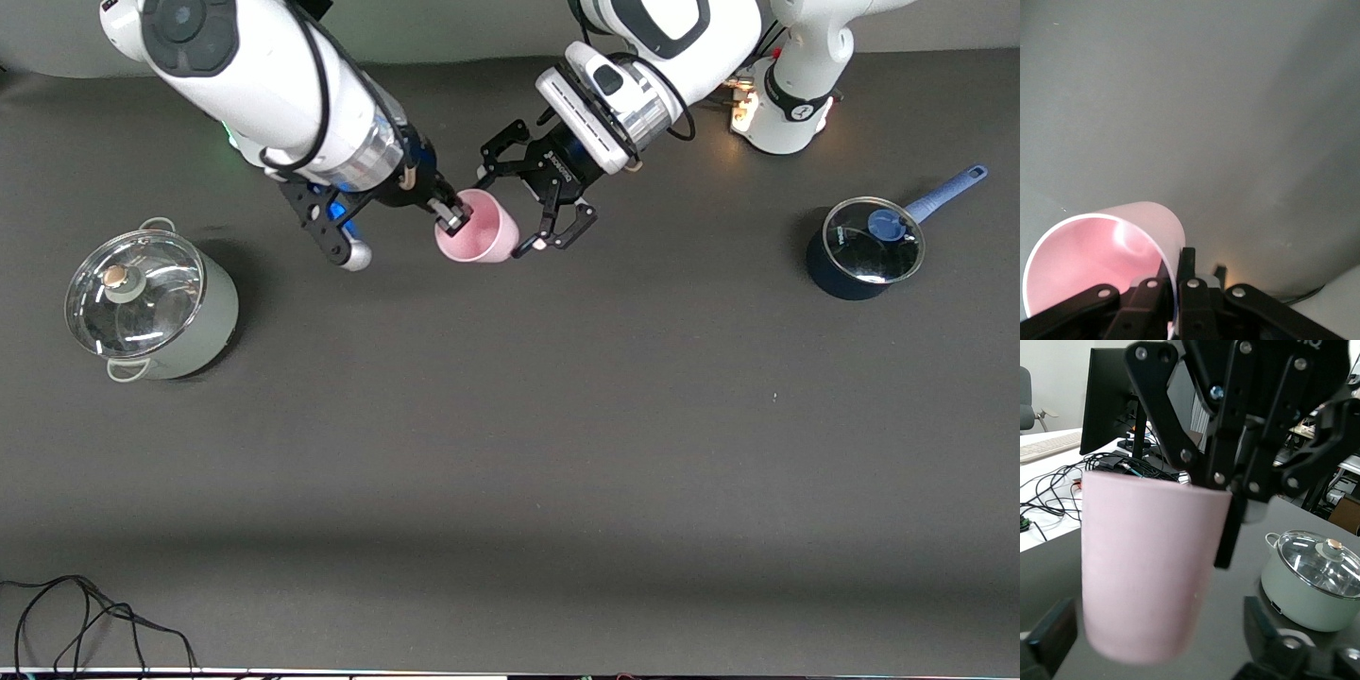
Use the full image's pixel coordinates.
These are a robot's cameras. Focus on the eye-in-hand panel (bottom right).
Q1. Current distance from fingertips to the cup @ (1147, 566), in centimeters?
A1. Roughly 6.2 centimeters.

